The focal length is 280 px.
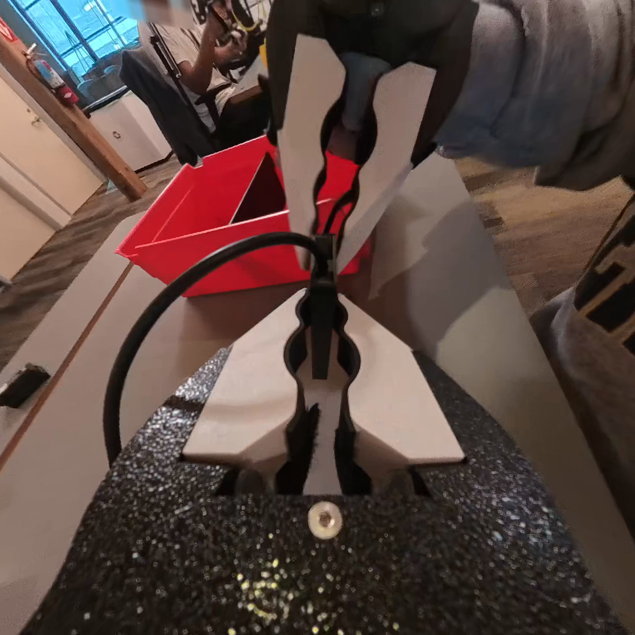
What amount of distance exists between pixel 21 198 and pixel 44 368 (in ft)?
14.558

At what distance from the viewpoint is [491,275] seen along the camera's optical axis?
0.264m

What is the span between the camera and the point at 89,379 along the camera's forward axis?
1.273 ft

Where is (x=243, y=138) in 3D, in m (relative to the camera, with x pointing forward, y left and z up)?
(1.888, 0.477, 1.169)

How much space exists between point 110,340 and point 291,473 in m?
0.366

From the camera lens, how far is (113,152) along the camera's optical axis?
9.938 feet

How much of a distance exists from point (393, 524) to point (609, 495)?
192mm

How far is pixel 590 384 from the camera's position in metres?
0.194

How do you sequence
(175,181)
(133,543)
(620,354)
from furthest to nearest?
(175,181) → (620,354) → (133,543)

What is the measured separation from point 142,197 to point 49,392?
3609mm

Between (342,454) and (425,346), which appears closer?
(342,454)

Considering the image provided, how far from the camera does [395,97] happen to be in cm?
13.1

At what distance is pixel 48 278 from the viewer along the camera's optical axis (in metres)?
2.798

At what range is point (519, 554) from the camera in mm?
44

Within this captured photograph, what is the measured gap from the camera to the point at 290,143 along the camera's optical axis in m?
0.134

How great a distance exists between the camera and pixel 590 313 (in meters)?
0.200

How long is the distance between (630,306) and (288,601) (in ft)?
0.773

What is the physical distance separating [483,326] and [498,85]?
18.1 cm

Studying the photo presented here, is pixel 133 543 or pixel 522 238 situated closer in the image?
pixel 133 543

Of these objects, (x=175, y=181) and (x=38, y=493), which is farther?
(x=175, y=181)

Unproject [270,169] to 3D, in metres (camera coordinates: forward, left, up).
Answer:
(0.427, 0.069, 0.219)

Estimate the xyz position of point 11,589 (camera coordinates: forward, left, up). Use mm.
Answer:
(245, 265, -237)

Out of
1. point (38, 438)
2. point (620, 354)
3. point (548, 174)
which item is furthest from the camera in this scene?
point (38, 438)
